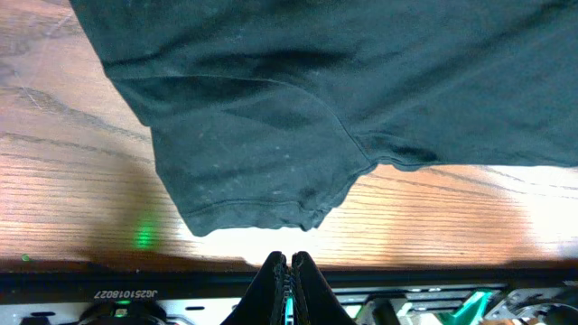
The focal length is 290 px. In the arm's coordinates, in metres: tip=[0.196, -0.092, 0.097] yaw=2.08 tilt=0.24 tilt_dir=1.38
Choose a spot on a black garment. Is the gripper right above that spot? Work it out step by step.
Black garment: at (287, 93)
Going straight down, the gripper lands at: (258, 115)
Gap right in the picture: about 0.018 m
Gap up in the picture: about 0.014 m
Picture right, in the arm's axes = (cos(yaw), sin(yaw)) = (cos(2.08), sin(2.08)) = (-0.487, 0.873)
Picture up, in the arm's axes = (-sin(yaw), cos(yaw)) = (-0.873, -0.487)
Move = gap right * picture right + gap up * picture up = 0.018 * (-0.487, 0.873) + 0.014 * (-0.873, -0.487) = (-0.021, 0.009) m
Goal = tip + move = (0.196, -0.092) + (-0.021, 0.009) = (0.175, -0.083) m
Distance to move = sqrt((-0.021)^2 + 0.009^2) = 0.023 m
Lined up (within 0.02 m)? 0.023 >= 0.02, so no
